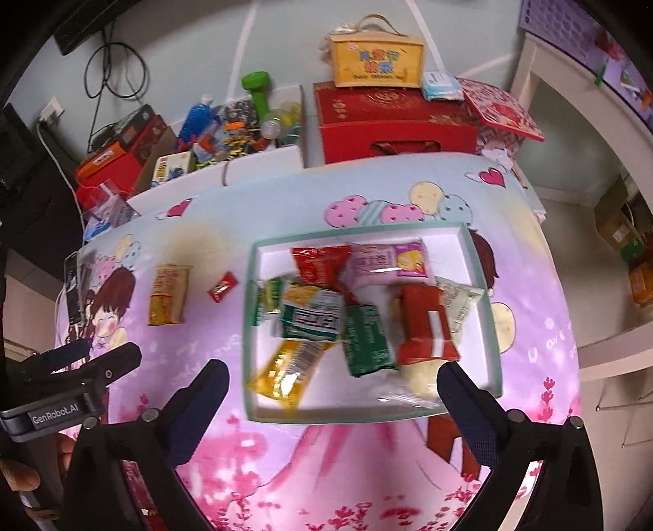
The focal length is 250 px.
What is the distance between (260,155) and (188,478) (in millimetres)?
518

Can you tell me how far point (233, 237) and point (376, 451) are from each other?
352 millimetres

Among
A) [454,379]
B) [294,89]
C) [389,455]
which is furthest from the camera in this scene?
[294,89]

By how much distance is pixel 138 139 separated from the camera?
41.4cm

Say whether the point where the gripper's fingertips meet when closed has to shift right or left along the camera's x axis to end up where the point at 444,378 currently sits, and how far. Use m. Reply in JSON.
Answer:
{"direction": "right", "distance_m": 0.049}

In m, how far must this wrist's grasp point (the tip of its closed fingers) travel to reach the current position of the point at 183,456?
0.09

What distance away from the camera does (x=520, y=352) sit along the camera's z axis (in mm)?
246

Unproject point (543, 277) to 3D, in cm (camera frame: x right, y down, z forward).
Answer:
(31.8, -1.5, 27.4)

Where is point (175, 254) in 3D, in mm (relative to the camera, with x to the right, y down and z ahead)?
(-261, -57, 362)

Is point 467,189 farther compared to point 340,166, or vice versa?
point 340,166

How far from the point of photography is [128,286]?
1.152 ft

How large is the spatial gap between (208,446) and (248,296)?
20.9 centimetres

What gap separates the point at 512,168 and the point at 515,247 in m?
0.30

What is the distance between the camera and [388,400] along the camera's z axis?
25.5 centimetres

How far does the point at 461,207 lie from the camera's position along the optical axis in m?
0.33

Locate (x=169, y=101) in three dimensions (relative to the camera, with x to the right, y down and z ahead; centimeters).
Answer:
(-44.8, -51.8, 43.9)

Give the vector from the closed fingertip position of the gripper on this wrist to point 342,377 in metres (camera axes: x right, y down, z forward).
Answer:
(0.012, 0.064, 0.141)

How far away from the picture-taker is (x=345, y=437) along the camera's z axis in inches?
9.67

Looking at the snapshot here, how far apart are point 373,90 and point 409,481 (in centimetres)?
69.8

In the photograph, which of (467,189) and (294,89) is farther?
(294,89)

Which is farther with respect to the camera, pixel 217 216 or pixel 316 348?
pixel 217 216

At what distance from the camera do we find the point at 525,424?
0.186 ft

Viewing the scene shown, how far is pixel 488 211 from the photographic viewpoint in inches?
12.67

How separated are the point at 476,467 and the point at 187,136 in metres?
0.86

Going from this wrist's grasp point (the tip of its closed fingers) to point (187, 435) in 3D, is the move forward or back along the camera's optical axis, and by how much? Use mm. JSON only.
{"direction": "back", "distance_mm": 61}

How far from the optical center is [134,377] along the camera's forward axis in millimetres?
290

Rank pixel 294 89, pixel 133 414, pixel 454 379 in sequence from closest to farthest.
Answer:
pixel 454 379 → pixel 133 414 → pixel 294 89
